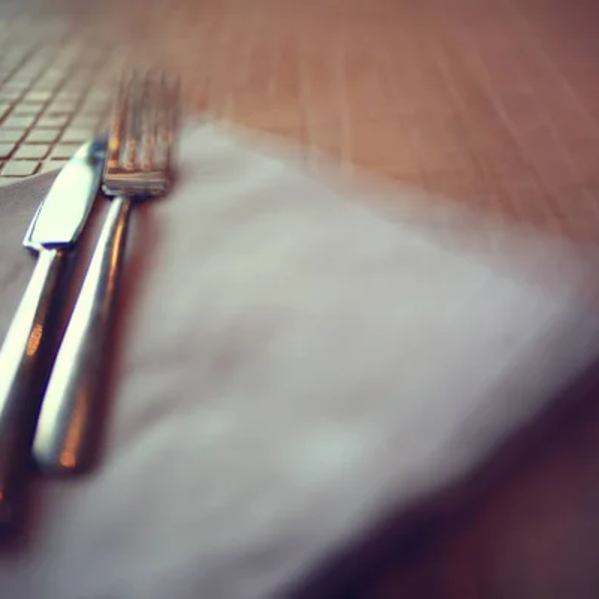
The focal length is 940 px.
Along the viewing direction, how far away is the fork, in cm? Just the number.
33.5

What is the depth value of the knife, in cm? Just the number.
29.8

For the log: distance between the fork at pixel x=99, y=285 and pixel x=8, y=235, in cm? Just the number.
5.6

